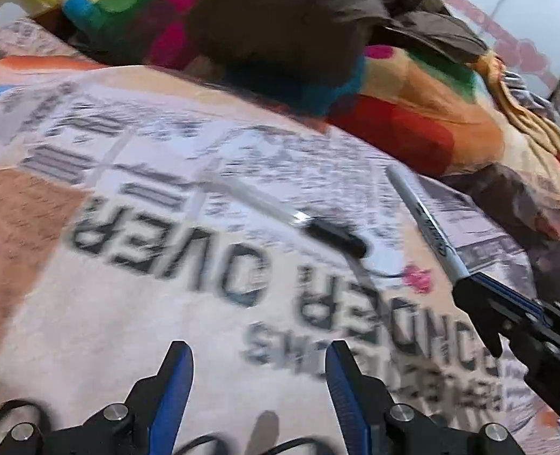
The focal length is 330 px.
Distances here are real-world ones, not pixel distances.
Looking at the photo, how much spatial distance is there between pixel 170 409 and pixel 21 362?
9.9 centimetres

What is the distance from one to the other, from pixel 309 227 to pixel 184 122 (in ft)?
0.457

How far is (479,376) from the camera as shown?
197mm

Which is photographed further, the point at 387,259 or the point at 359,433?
the point at 387,259

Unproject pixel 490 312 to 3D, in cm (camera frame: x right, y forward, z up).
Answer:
(10.6, 13.6, -3.9)

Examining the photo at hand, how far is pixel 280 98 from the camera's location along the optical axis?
39.8 centimetres

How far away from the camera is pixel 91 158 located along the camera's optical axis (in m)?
0.206

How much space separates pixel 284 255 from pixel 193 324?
73 mm

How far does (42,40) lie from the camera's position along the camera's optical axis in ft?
1.191

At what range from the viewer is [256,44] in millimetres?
300

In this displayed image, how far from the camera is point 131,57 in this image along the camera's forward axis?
428mm

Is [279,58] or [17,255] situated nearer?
[17,255]

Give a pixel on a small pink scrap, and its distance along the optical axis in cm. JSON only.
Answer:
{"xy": [418, 279], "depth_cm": 23.3}

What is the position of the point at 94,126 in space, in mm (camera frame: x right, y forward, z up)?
(-147, 227, 86)

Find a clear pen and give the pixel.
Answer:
(254, 203)

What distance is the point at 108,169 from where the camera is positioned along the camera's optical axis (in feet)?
0.668

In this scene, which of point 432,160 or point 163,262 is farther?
point 432,160

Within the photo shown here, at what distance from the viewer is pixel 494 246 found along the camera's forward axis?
1.026 feet

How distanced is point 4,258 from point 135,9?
474mm
